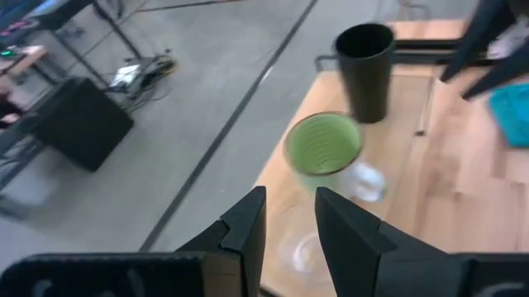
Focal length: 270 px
How far must the end effector travel sideways and vertically to aim directly at the black cup at 366,70 (centimeters)? A rough figure will do. Right: 12 centimeters, up: 4 centimeters
Along the tool's pointing axis, how far past the tip is the black cup at 366,70 (centimeters)? A rough figure will do. 26 centimeters
